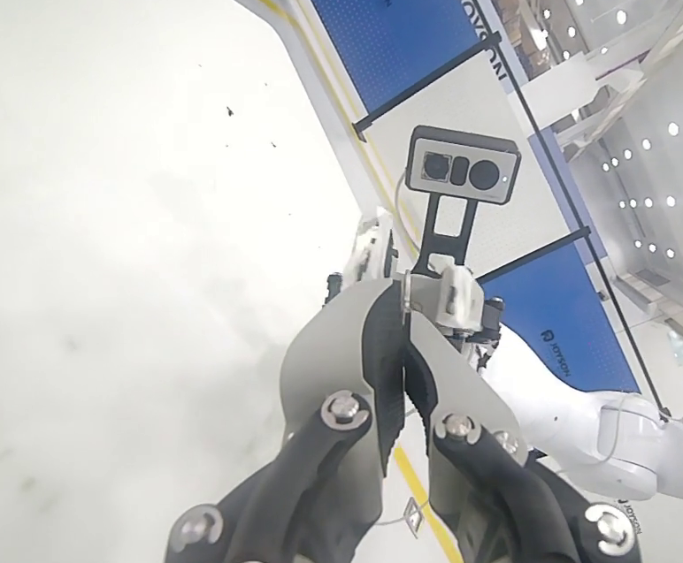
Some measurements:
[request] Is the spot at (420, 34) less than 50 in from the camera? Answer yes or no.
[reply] No.
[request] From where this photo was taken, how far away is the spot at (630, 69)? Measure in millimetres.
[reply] 5727 mm.
